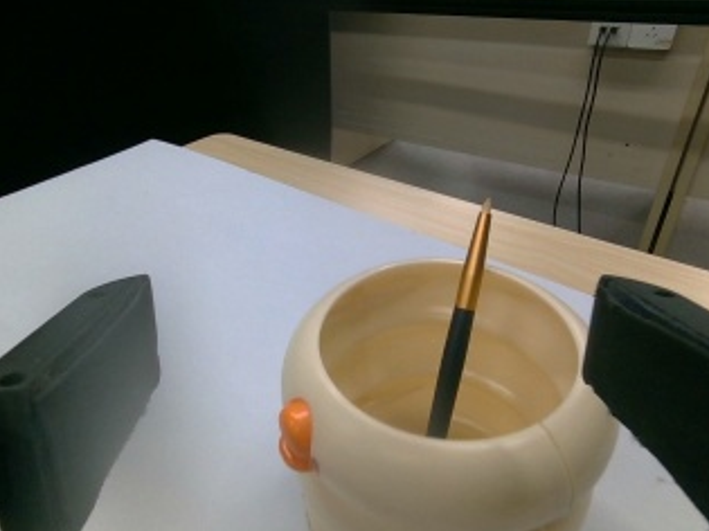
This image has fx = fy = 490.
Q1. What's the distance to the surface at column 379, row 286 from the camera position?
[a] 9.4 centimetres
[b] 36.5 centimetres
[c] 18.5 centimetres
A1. [c] 18.5 centimetres

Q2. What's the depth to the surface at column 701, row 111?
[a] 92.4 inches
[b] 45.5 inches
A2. [b] 45.5 inches

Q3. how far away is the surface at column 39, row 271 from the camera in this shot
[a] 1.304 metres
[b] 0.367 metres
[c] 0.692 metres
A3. [b] 0.367 metres

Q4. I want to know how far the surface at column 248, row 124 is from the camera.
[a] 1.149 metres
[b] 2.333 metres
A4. [a] 1.149 metres

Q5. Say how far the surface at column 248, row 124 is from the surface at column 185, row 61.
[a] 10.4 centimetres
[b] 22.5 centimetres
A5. [b] 22.5 centimetres

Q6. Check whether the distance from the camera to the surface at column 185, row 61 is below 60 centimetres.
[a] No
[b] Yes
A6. [a] No

